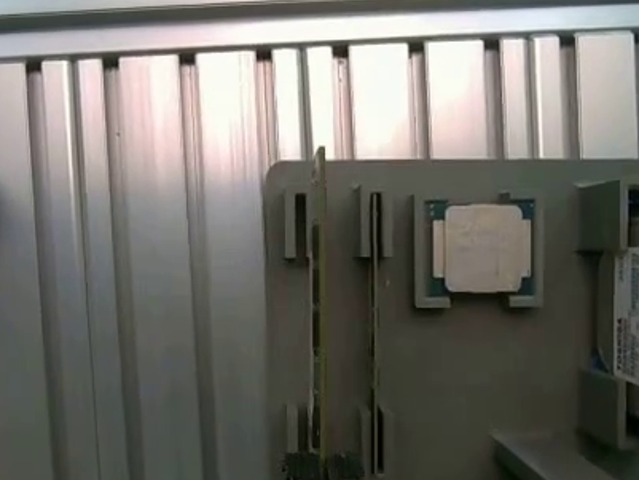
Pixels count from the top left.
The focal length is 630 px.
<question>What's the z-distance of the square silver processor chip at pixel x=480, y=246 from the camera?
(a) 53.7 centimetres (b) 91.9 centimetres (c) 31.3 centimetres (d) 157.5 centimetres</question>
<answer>(c)</answer>
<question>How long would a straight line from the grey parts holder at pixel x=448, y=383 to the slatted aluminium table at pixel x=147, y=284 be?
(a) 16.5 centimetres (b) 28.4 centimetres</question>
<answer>(a)</answer>
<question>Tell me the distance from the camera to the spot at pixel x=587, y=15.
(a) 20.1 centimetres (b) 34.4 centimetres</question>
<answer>(b)</answer>
